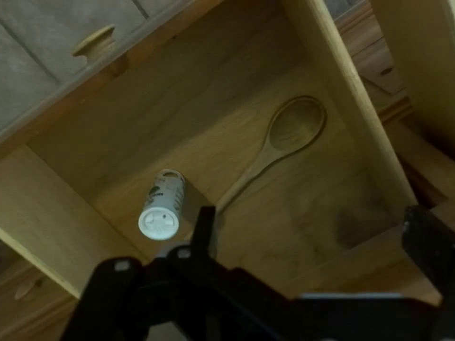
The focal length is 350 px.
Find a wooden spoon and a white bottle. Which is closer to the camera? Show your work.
Wooden spoon: at (300, 117), depth ≈ 41.6 cm
White bottle: at (159, 218), depth ≈ 36.5 cm
Depths: 36.5 < 41.6
Closer to the camera: white bottle
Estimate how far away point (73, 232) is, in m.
0.40
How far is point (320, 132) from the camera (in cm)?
42.9
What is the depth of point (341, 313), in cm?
8.9
